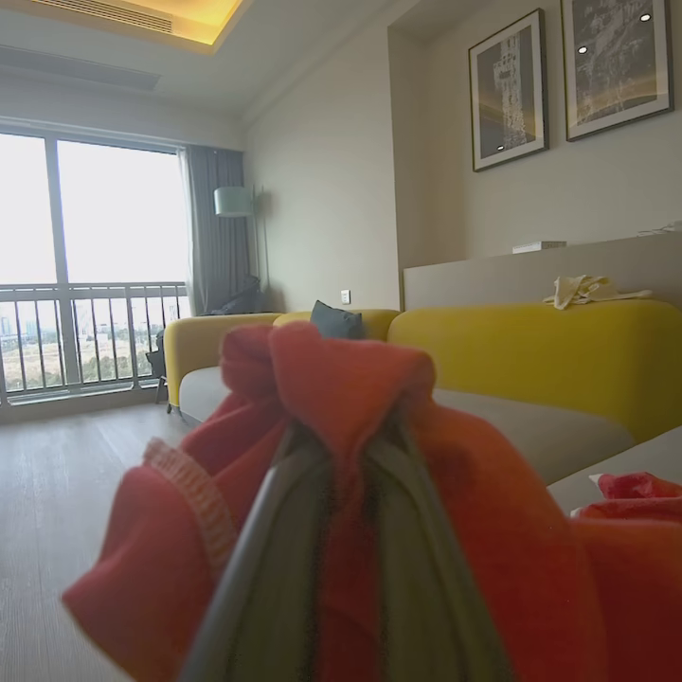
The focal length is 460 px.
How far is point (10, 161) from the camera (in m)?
2.999
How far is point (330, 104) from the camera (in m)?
2.770
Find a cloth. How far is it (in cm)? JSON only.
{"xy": [580, 290], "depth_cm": 142.7}
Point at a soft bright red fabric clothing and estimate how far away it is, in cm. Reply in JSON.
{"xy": [648, 498], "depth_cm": 53.5}
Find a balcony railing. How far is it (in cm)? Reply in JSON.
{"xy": [25, 339], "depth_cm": 306.9}
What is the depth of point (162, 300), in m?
3.552
